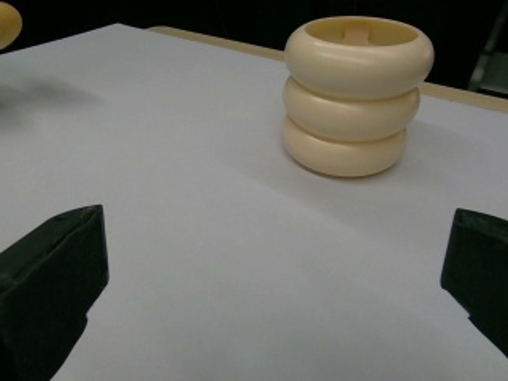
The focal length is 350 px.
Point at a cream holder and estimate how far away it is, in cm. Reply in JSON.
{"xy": [357, 94], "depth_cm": 22.5}
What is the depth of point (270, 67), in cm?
46.1
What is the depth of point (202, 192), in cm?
26.3
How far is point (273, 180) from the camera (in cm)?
27.3
